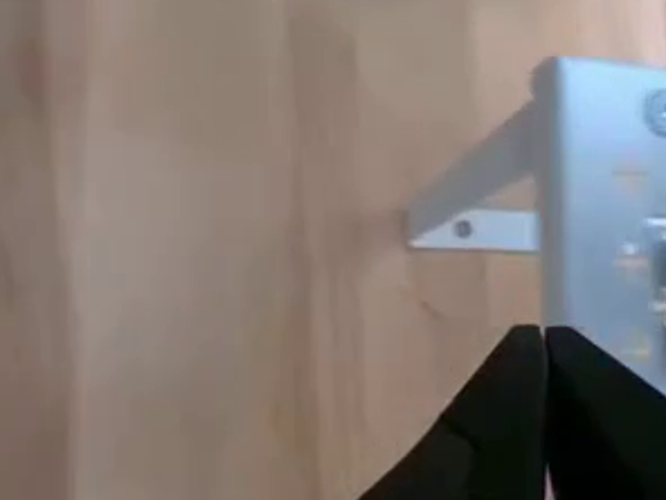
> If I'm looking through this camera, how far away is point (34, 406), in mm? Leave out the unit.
244
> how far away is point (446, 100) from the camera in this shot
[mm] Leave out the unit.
277
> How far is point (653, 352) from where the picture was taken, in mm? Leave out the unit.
120
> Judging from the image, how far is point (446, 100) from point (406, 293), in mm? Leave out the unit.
76
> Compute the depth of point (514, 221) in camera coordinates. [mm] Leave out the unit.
271
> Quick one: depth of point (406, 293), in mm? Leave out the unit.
263
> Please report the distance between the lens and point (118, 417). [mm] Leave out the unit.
246
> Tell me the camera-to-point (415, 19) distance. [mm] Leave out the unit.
280
